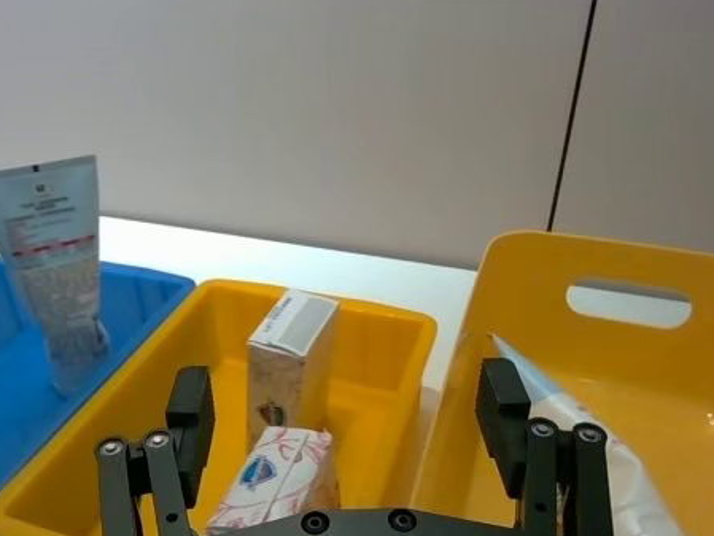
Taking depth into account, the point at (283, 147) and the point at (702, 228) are 37.6 centimeters apart.
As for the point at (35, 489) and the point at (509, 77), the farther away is the point at (509, 77).
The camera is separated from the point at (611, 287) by 58.7 centimeters.
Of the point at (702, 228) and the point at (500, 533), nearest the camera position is the point at (500, 533).
